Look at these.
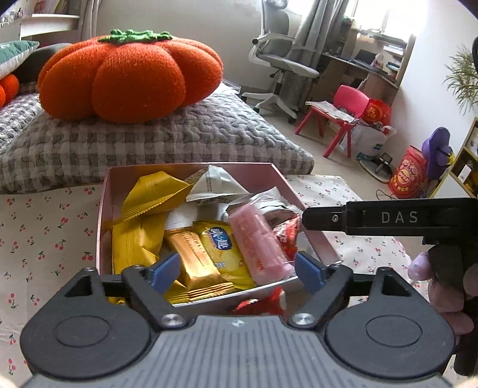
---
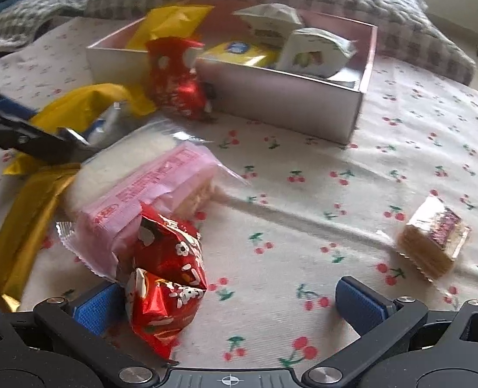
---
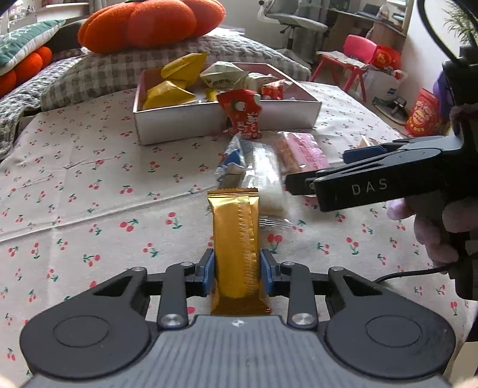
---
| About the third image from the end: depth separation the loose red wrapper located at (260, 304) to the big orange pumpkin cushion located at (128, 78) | 7.8 centimeters. |
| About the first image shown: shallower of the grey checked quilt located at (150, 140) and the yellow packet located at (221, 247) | The yellow packet. |
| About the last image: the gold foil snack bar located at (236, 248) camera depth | 13.2 centimeters. |
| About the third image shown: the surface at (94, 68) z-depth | 32.1 centimeters. |
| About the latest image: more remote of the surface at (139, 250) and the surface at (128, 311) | The surface at (139, 250). |
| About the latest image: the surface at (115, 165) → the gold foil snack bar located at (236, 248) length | 18.7 centimeters. |
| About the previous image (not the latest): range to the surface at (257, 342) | 13.4 centimeters. |
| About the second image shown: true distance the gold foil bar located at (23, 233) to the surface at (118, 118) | 10.0 centimeters. |
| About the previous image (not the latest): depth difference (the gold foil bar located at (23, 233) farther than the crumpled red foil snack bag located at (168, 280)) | 3.6 centimeters. |
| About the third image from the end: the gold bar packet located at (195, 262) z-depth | 19.4 centimeters. |
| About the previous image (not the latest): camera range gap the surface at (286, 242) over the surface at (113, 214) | 2.5 centimeters. |
